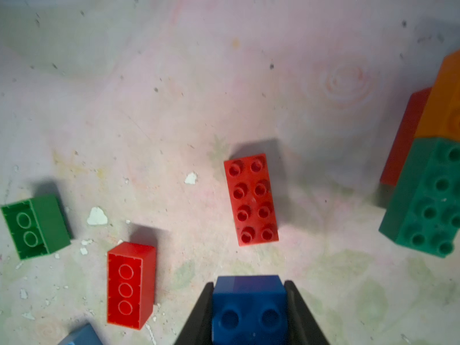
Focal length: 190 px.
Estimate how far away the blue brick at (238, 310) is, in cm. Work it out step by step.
Physical size: about 3.0 cm
Endpoints: (212, 310), (287, 310)
Size in the image = 287 - 212 = 75 px
Distance = focal length * physical size / size in the image = 190 * 3.0 / 75 = 7.6 cm
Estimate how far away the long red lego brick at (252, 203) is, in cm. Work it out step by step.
Physical size: about 6.3 cm
Endpoints: (244, 157), (259, 242)
Size in the image = sqrt((259 - 244)^2 + (242 - 157)^2) = 86 px
Distance = focal length * physical size / size in the image = 190 * 6.3 / 86 = 13.9 cm
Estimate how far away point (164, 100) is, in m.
0.164
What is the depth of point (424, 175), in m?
0.116
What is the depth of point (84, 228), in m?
0.188
